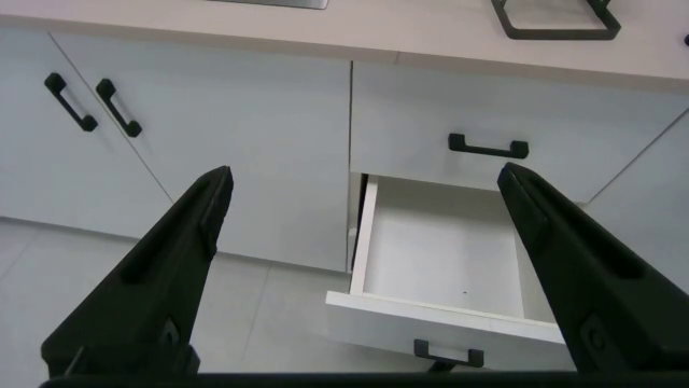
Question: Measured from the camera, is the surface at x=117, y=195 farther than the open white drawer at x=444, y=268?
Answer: yes

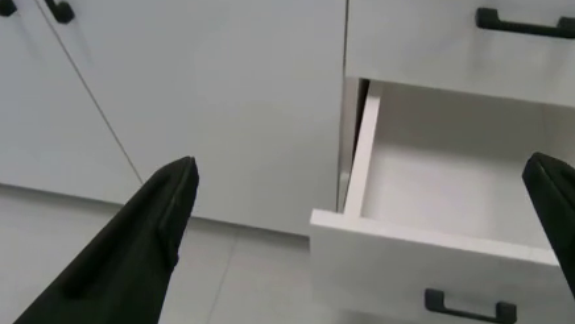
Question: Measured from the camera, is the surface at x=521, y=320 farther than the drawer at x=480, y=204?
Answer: no

